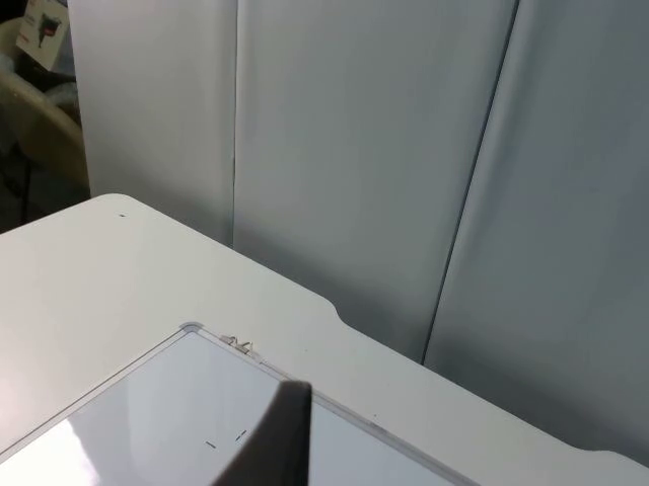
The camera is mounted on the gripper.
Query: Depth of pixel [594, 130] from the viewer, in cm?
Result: 62.8 centimetres
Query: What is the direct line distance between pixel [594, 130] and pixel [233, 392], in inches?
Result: 19.4 inches
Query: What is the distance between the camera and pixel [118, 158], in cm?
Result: 119.3 centimetres
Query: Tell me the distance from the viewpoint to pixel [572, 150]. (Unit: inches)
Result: 25.6 inches
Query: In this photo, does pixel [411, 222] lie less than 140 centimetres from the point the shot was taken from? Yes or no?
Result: Yes
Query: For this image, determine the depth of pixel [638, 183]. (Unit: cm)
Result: 62.6 centimetres
